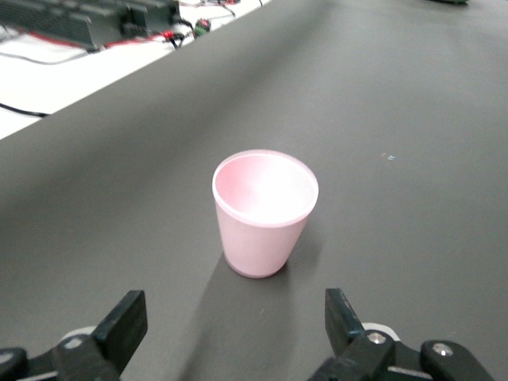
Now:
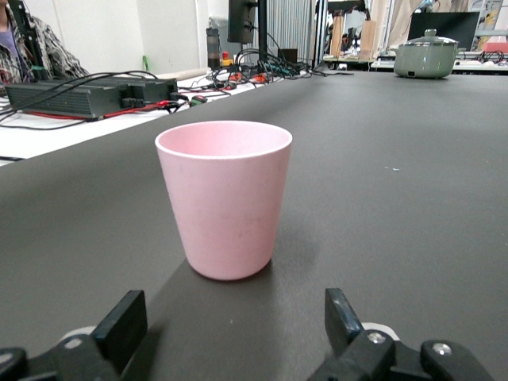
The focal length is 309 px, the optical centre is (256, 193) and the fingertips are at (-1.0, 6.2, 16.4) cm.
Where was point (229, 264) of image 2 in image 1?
[257, 262]
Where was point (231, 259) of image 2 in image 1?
[259, 257]
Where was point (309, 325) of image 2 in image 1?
[313, 320]
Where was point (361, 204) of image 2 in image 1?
[358, 200]
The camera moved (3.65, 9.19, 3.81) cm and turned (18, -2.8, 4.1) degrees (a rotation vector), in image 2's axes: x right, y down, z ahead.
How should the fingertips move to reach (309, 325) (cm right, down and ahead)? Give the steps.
Same point in image 1: (313, 320)
Lens distortion: small
Corrected for the turn = (313, 320) rotated by (-18, 2.8, -4.1) degrees = (358, 452)
Parallax in y = 452 - 325 = 127 px
Pixels from centre = 452 - 193 = 259 px
Depth = (focal length · move down - pixels from centre · move ahead) / parallax = (309 · 9.19 - 259 · 3.81) / 127 = (2839.71 - 986.79) / 127 = 1852.92 / 127 = 14.6 cm
Right of the camera = (x - centre x) · depth / focal length = (309 - 256) · 14.6 / 309 = 2.5 cm
Down from the camera = (y - centre y) · depth / focal length = (325 - 193) · 14.6 / 309 = 6.2 cm
From the fingertips = (right, down, depth) - fingertips = (2.5, 6.2, 14.6) - (-1.0, 6.2, 16.4) = (3.5, 0.0, -1.8) cm
Between the fingers? maybe
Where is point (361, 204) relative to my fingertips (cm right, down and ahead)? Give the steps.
Same point in image 1: (358, 200)
Lens distortion: small
Corrected for the turn = (358, 200) rotated by (-18, 2.8, -4.1) degrees = (385, 293)
Parallax in y = 293 - 204 = 89 px
Pixels from centre = 293 - 193 = 100 px
Depth = (focal length · move down - pixels from centre · move ahead) / parallax = (309 · 9.19 - 100 · 3.81) / 89 = (2839.71 - 381) / 89 = 2458.71 / 89 = 27.6 cm
Right of the camera = (x - centre x) · depth / focal length = (361 - 256) · 27.6 / 309 = 9.4 cm
Down from the camera = (y - centre y) · depth / focal length = (204 - 193) · 27.6 / 309 = 1.0 cm
From the fingertips = (right, down, depth) - fingertips = (9.4, 1.0, 27.6) - (-1.0, 6.2, 16.4) = (10.4, -5.2, 11.2) cm
Between the fingers? no
